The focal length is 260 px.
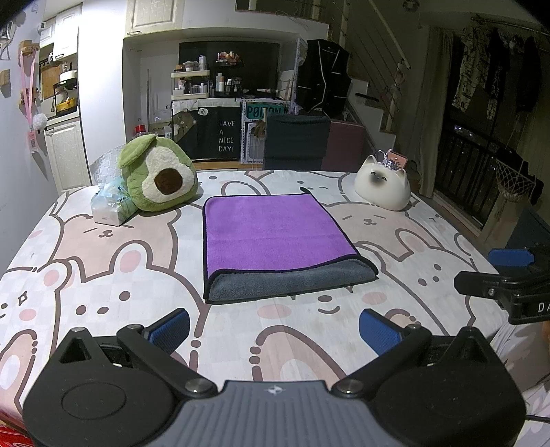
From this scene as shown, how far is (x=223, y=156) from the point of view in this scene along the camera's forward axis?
87.33 inches

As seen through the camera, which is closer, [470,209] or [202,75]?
[202,75]

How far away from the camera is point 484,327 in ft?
1.167

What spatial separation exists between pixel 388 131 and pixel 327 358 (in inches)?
104.24

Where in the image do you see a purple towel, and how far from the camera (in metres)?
[272,234], 0.520 metres

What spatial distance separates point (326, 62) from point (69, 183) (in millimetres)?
2610

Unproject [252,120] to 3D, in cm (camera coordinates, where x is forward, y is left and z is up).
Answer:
(199.4, 18.8, 112.0)

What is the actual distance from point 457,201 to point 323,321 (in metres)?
3.025

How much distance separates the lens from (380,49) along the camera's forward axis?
1723 mm

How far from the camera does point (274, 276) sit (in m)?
0.409

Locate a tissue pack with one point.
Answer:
[110, 203]

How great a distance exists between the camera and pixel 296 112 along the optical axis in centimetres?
197.6

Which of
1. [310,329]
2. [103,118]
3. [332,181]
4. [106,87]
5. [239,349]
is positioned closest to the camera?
[239,349]

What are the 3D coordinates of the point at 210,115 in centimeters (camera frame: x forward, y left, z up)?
(194.9, 54.8, 117.4)

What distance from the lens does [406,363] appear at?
0.071 metres

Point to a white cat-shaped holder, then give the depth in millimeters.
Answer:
(383, 186), 646 millimeters

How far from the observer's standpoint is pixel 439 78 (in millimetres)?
2045

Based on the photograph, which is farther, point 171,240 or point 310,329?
point 171,240

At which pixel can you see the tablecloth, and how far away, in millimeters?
[103, 275], 386 millimeters

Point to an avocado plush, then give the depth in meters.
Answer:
(158, 175), 0.522 meters

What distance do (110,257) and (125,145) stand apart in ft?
0.913

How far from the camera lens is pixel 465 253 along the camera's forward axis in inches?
21.37

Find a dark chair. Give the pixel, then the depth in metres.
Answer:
[296,141], 1.347 metres
